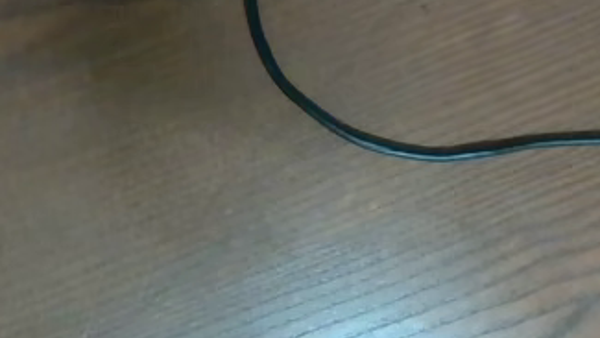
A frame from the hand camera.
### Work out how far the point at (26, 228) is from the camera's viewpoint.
~23.7 cm

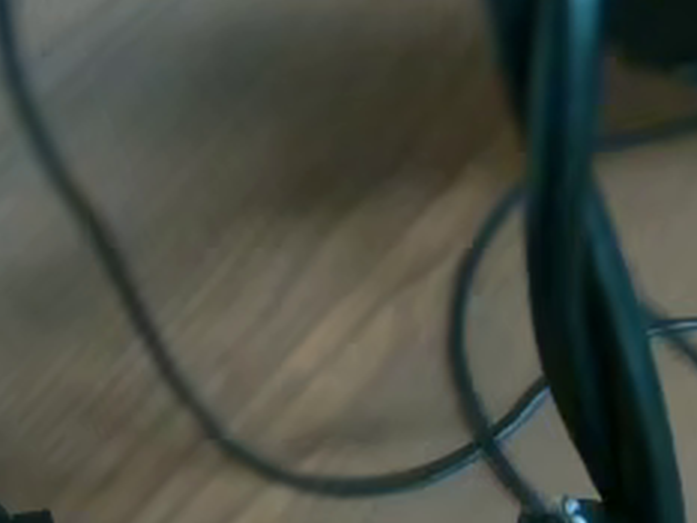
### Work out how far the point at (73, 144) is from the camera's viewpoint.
~44.3 cm

